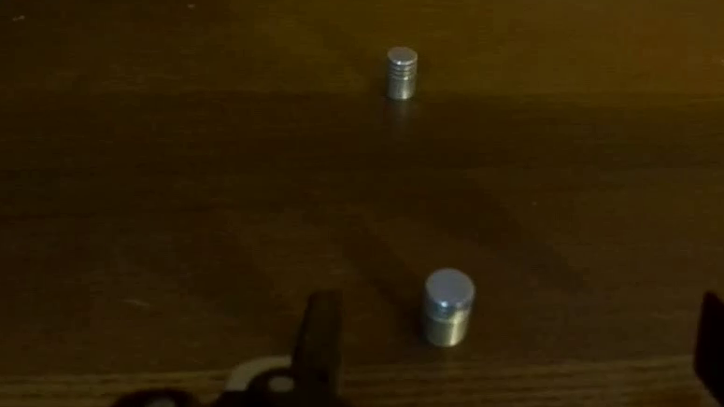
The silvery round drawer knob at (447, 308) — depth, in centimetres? 16.1 centimetres
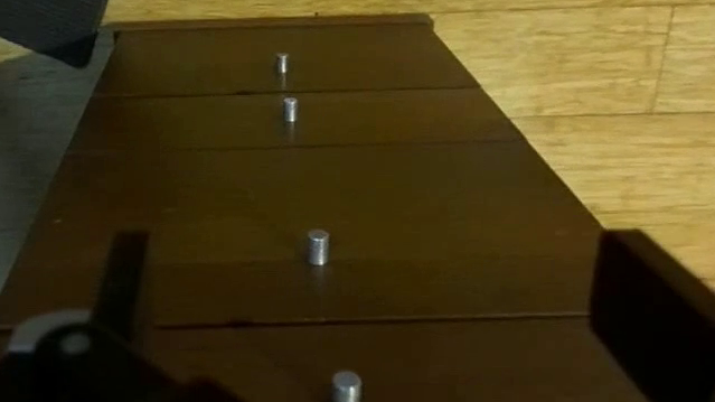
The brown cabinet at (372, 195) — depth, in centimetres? 53.8 centimetres
